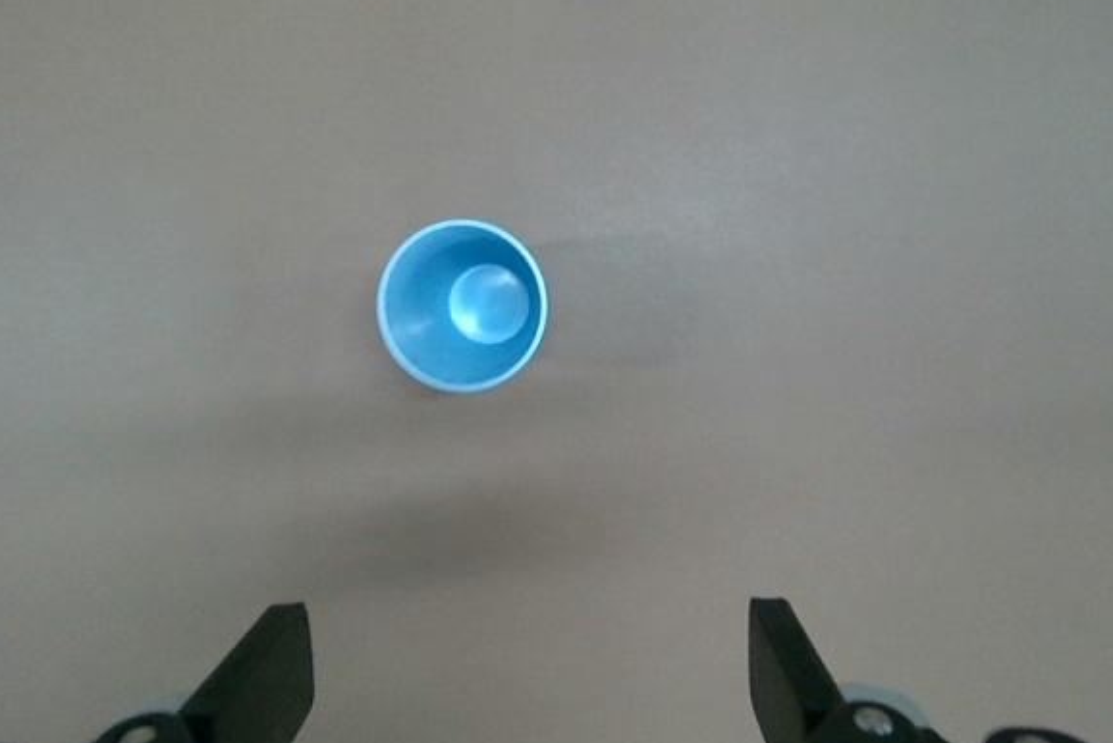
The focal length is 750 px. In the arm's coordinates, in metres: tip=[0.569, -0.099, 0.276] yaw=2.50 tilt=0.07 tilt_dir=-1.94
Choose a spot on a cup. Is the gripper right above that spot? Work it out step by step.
Cup: pixel (461, 290)
Spot straight below the gripper: (566, 421)
Offset right in the image ~ -0.061 m
Offset up in the image ~ 0.079 m
Image right, in the arm's axes = (cos(yaw), sin(yaw)) = (cos(2.50), sin(2.50)) = (-0.801, 0.598)
Image up, in the arm's axes = (-sin(yaw), cos(yaw)) = (-0.598, -0.801)
Move = offset right * image right + offset up * image up = -0.061 * (-0.801, 0.598) + 0.079 * (-0.598, -0.801) = (0.002, -0.100) m
Goal = tip + move = (0.569, -0.099) + (0.002, -0.100) = (0.571, -0.199) m
Length of the move = sqrt(0.002**2 + (-0.100)**2) = 0.100 m
Lined up (within 0.02 m)? 0.100 >= 0.02, so no
